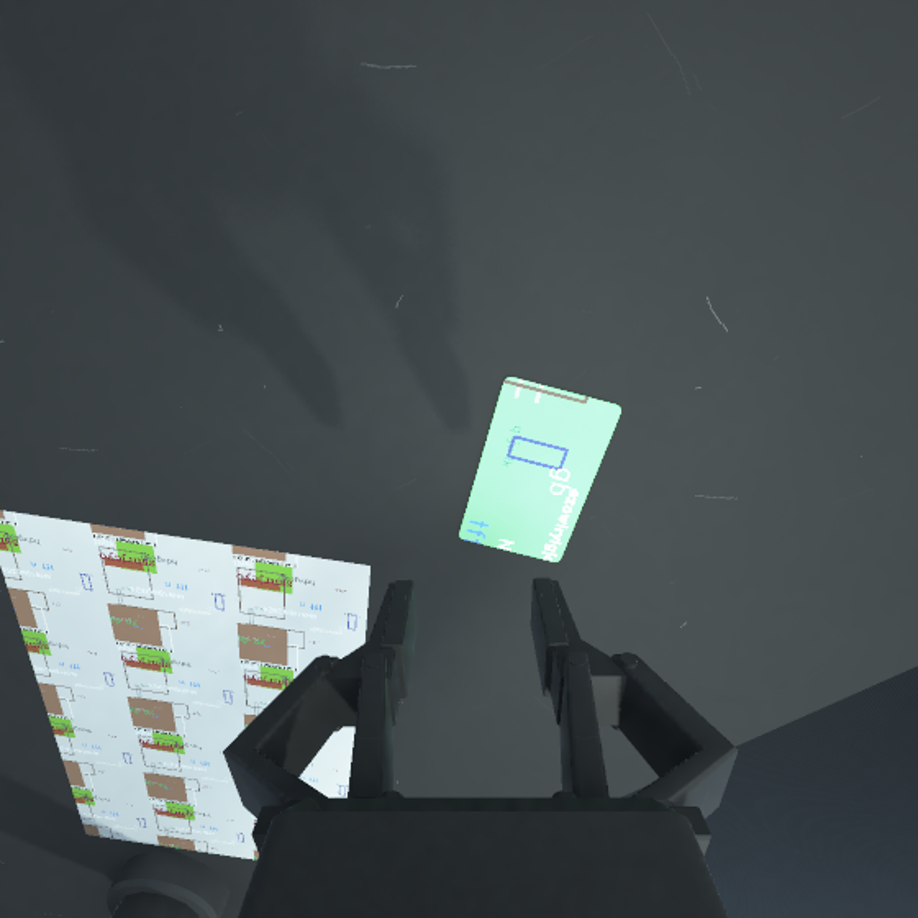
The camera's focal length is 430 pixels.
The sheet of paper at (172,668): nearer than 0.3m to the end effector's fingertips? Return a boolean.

True

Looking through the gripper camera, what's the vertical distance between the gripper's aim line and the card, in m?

0.033m up in the tool frame.

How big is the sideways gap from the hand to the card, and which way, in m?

Something like 0.030m to the right.

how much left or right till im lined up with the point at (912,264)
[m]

That's 0.167m to the right.

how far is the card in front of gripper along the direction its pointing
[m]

That'd be 0.054m.

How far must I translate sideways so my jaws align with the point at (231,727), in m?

0.157m to the left to line up with the point at (231,727).

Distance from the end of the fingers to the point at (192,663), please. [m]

It's 0.207m.

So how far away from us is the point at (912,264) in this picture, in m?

I'd say 0.164m.

